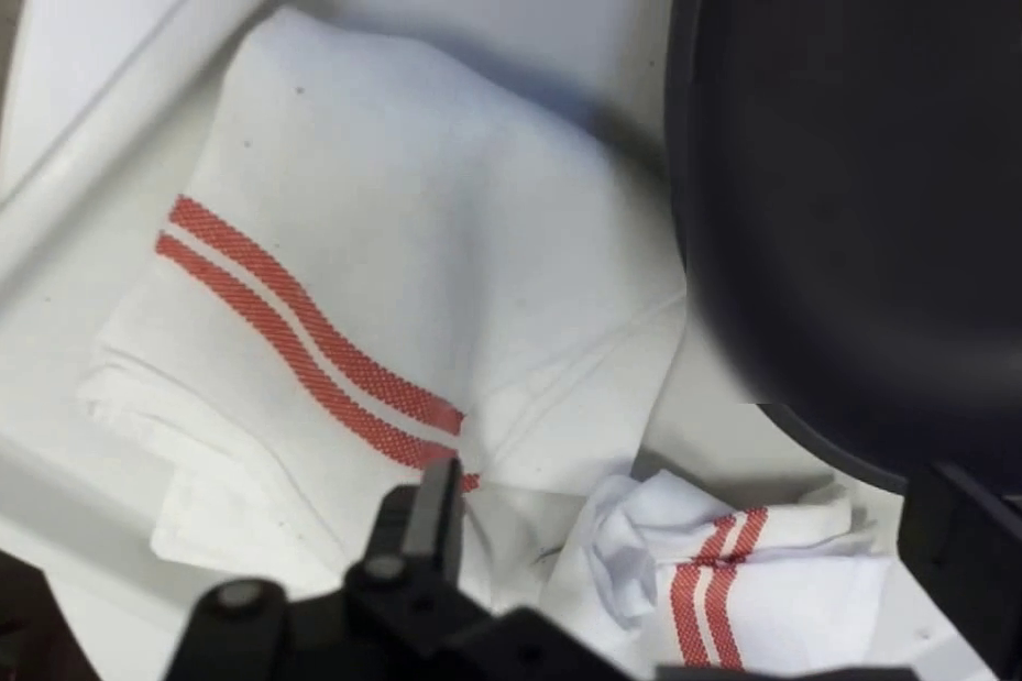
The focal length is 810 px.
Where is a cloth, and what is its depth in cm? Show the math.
Position in the image: (400, 306)
Edges: (158, 235), (629, 462)
Size in the image = sqrt((629 - 158)^2 + (462 - 235)^2) = 523 px
Real size: about 18.9 cm
Depth = focal length * real size / size in the image = 810 * 18.9 / 523 = 29.3 cm
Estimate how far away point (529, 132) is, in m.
0.24
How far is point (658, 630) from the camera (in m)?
0.31
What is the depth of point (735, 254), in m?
0.27
